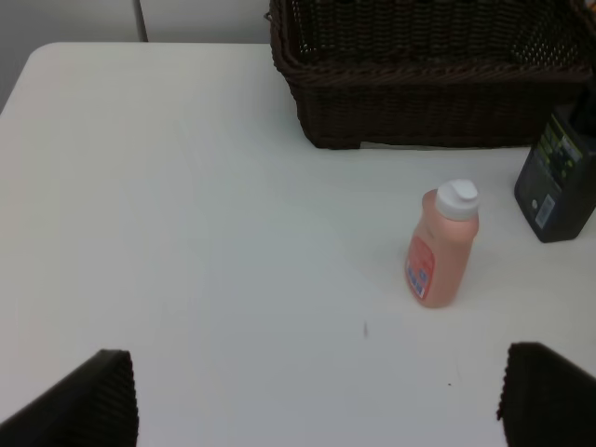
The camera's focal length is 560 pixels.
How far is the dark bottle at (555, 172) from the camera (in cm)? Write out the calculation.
Real size ~ 11.1 cm
Edges: (555, 108), (555, 240)
Apparent size = 240 - 108 = 132 px
Distance from the camera = focal length * real size / apparent size = 560 * 11.1 / 132 = 47.1 cm
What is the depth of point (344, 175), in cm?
53.6
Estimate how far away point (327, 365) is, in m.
0.408
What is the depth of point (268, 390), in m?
0.395
